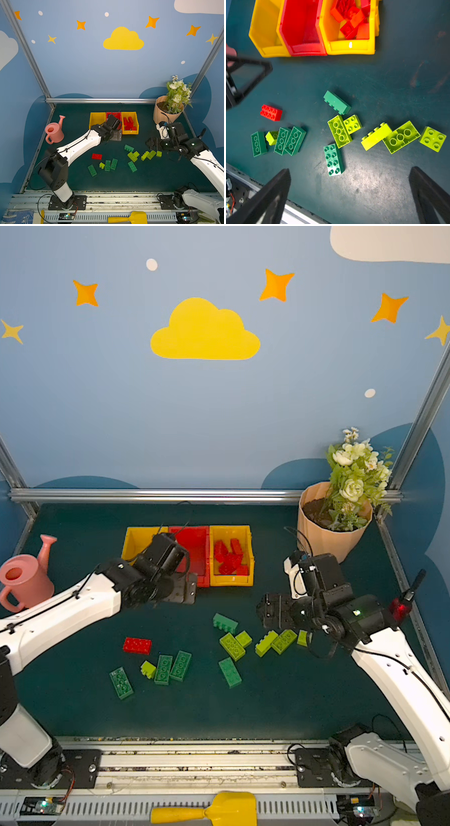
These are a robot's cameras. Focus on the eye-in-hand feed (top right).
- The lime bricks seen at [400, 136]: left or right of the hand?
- Right.
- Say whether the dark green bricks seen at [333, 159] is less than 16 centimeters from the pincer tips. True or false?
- False.
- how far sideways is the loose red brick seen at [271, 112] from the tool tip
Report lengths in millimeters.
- 224 millimeters to the left.
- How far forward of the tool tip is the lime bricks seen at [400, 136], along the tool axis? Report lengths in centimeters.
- 14.3 centimeters.
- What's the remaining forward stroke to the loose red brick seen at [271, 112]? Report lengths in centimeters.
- 26.7 centimeters.
